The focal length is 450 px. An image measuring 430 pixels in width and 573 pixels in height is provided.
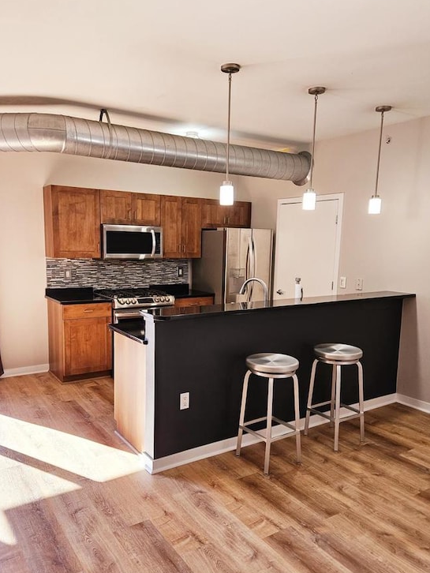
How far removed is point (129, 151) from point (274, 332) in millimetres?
1952

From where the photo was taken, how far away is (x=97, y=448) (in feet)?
10.7

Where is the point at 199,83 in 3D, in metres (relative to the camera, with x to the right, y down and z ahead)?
(-0.11, -1.44, 3.24)

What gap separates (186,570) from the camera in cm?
206

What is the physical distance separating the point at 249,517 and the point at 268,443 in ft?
1.81

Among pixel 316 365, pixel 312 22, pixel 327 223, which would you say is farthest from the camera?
pixel 327 223

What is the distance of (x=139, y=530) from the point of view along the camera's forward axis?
91.9 inches

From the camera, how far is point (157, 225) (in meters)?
5.44

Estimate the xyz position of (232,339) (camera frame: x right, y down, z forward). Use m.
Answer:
(0.13, 0.39, 3.26)

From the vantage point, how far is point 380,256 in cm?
444

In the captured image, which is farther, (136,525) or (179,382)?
(179,382)

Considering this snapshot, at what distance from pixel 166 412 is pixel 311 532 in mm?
1152

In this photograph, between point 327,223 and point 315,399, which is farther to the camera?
point 327,223

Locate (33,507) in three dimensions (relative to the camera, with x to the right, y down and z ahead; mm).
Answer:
(-1050, 1280, 2517)

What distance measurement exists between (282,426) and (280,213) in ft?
9.35

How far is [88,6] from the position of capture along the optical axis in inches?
87.1

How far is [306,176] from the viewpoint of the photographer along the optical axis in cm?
505

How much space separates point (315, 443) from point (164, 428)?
49.4 inches

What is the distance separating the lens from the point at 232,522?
7.98ft

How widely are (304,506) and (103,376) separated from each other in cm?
300

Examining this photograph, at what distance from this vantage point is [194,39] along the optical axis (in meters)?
2.54

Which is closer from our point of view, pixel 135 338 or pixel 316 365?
pixel 135 338

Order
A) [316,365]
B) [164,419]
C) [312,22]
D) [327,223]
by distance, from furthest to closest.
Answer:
[327,223] → [316,365] → [164,419] → [312,22]
